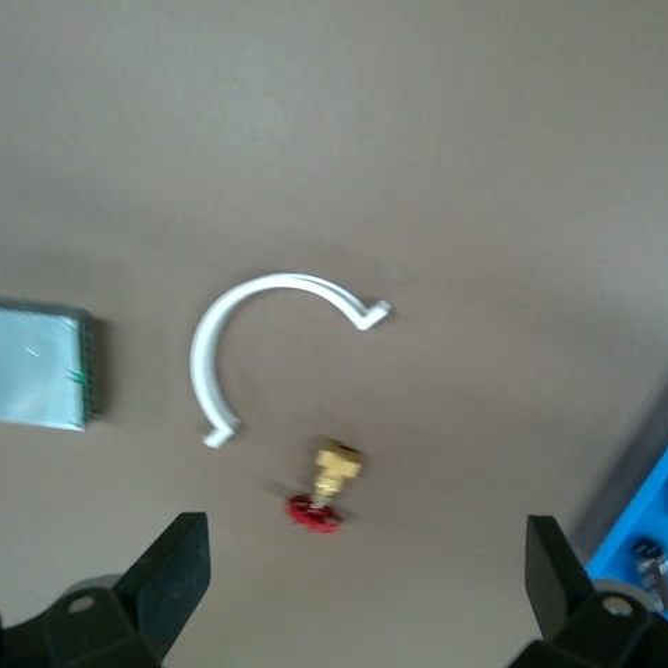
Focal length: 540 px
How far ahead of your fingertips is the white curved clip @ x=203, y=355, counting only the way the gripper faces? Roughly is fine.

0.29 m in the pointing direction.

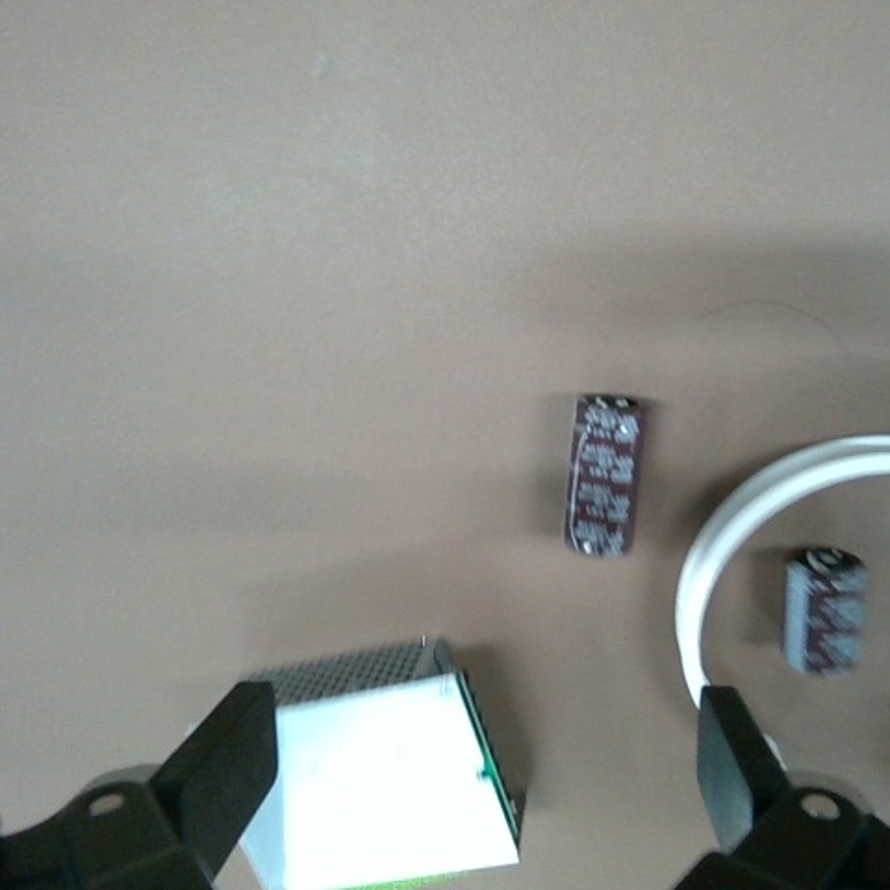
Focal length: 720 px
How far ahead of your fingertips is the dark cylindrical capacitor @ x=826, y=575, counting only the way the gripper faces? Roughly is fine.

0.12 m in the pointing direction.

